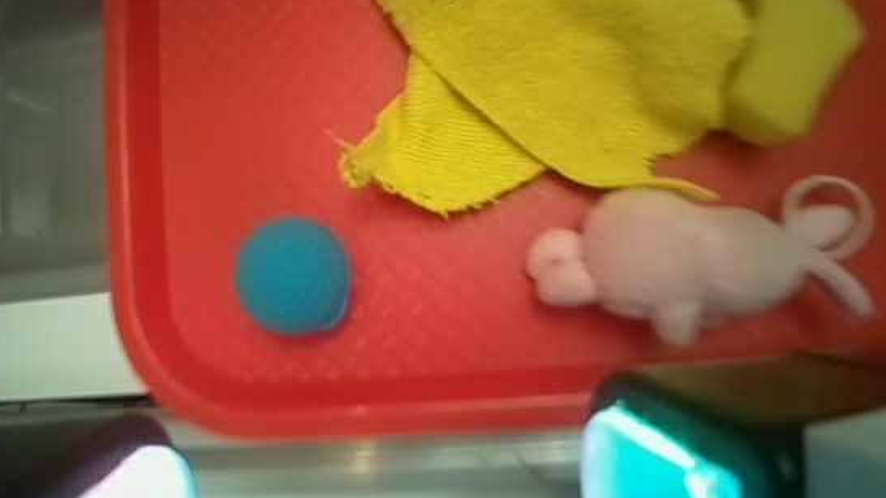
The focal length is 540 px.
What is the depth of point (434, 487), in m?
0.190
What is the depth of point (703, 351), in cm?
17.7
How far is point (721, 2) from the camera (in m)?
0.162
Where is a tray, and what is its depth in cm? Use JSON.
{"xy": [250, 59], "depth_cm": 20.5}
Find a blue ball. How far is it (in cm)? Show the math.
Position in the image: (294, 265)
Opposite edges: (292, 216), (292, 333)
Size in pixels = 333 - 216 = 117 px
True size ~ 3.8 cm
Distance from the camera = focal length * true size / size in pixels = 540 * 3.8 / 117 = 17.5 cm
